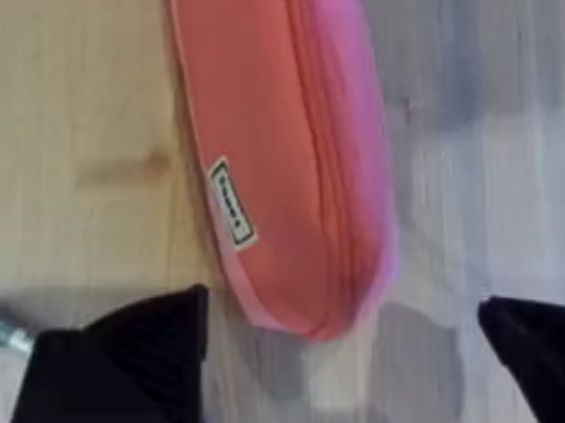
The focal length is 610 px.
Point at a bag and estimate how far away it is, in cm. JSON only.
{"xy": [283, 147], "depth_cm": 21.6}
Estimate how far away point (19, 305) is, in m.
0.28
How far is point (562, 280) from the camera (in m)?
0.31
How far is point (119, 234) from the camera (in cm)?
29.1
